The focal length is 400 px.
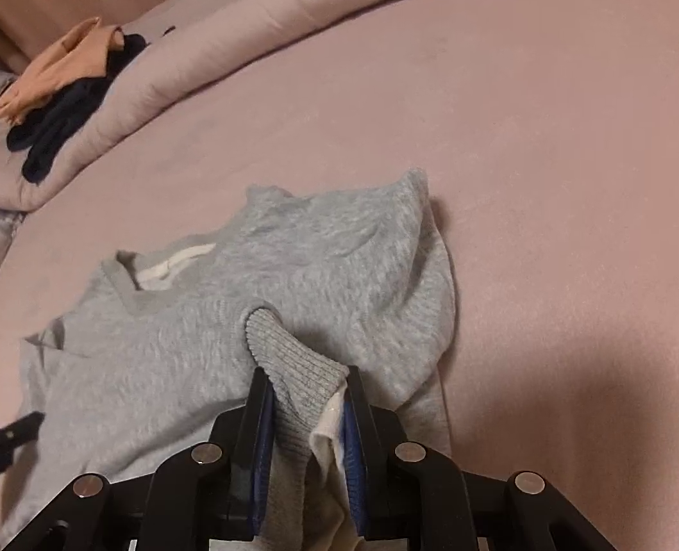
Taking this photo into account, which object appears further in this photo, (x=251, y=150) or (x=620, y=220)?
(x=251, y=150)

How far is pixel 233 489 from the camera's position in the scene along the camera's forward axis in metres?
0.069

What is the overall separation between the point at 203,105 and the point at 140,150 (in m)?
0.103

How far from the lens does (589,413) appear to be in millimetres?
100

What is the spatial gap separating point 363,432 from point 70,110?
645 millimetres

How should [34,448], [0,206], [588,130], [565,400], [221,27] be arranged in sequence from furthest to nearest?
[0,206] > [221,27] > [34,448] > [588,130] > [565,400]

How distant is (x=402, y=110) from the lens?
0.222m

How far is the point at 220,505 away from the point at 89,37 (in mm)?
707

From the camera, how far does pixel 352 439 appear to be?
0.086 m

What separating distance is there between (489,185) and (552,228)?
3.8 centimetres

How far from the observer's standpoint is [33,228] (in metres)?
0.542

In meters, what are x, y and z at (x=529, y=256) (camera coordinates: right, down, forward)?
(0.073, -0.007, 0.138)

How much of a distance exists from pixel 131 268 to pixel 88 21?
1.875 feet

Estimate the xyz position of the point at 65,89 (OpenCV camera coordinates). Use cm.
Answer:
(-42.1, -29.4, 45.6)

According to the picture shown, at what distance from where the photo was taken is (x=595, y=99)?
15.8 centimetres

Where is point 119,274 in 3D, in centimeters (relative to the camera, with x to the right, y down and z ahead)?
(-15.1, -0.1, 24.4)

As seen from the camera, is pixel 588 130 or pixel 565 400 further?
pixel 588 130

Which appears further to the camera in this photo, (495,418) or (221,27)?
(221,27)

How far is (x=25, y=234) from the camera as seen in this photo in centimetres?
55.8

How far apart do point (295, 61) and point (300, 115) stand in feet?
0.360

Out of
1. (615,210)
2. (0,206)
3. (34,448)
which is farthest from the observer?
(0,206)

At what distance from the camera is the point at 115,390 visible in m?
0.181

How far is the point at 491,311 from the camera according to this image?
0.135m
